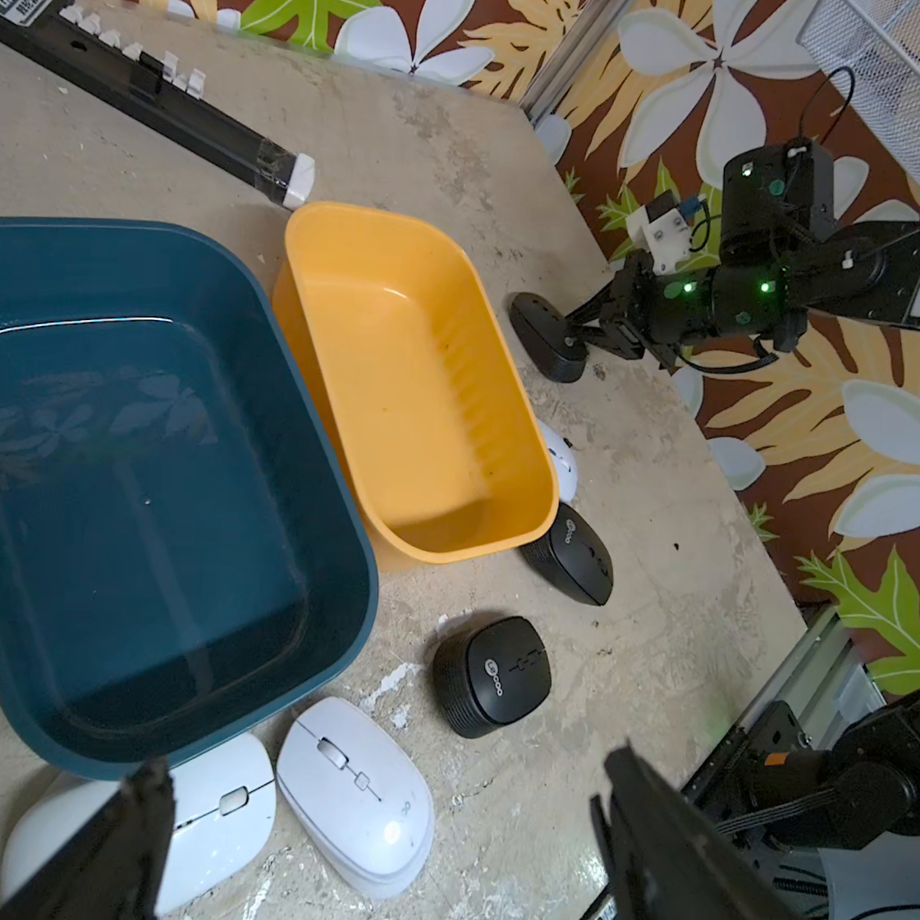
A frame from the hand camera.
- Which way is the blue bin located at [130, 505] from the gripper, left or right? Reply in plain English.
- To grasp the blue bin located at [130, 505], the jaws have to slide left.
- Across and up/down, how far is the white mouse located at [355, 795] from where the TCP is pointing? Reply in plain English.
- Aligning the claw with the white mouse located at [355, 795] in the gripper's frame takes 2.3 centimeters left and 17.0 centimeters down.
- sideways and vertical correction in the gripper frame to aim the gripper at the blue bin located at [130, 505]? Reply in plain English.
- In gripper coordinates, pointing the fingers straight at the blue bin located at [130, 505] calls for a shift of 14.6 centimeters left and 5.9 centimeters down.
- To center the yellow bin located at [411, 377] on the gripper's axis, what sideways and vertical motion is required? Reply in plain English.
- The alignment correction needed for the yellow bin located at [411, 377] in gripper coordinates is 0.8 centimeters right and 4.4 centimeters down.
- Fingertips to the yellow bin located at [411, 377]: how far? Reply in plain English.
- The yellow bin located at [411, 377] is located 36.5 centimeters from the end effector's fingertips.
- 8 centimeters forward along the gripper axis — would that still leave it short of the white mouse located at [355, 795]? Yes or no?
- Yes.
